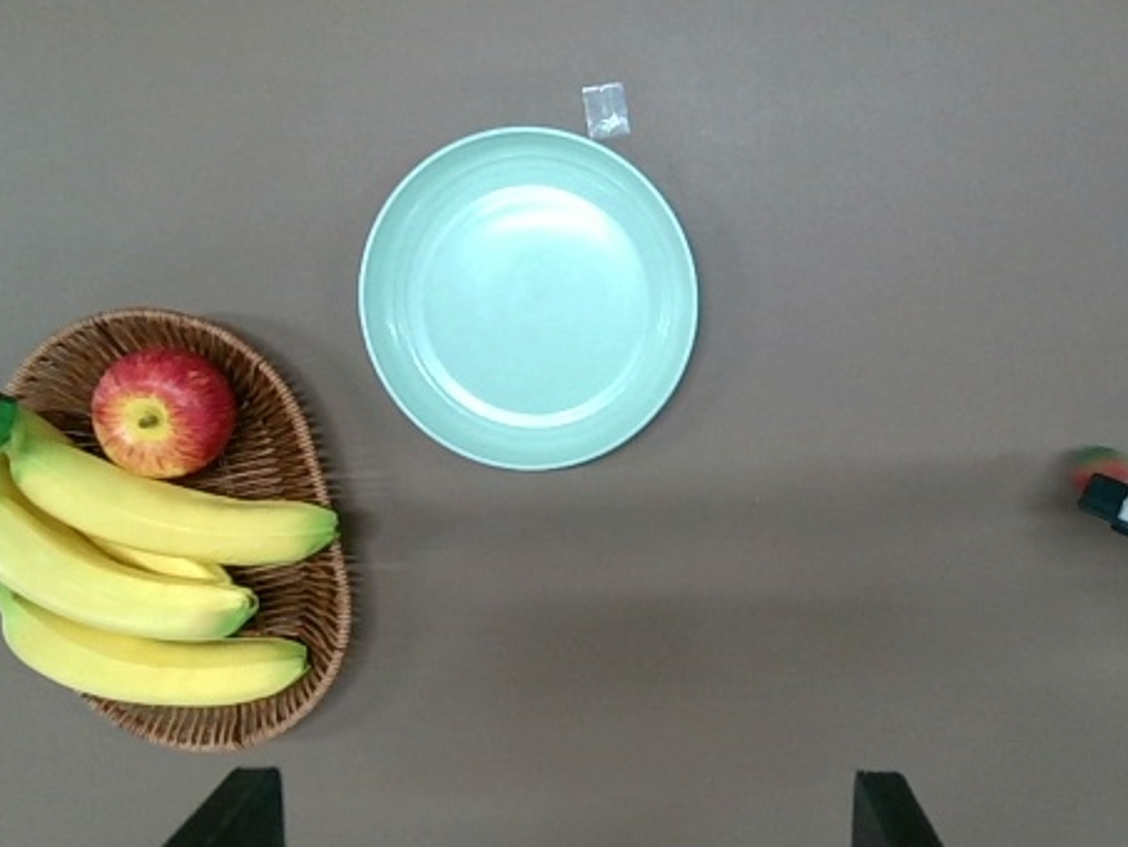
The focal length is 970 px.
Operator: Can you tell whether the plate near (529, 277) is broader than 8 cm? Return a boolean.
Robot: True
Operator: what is distance of the plate near (529, 277) to the camera
Robot: Around 57.8 cm
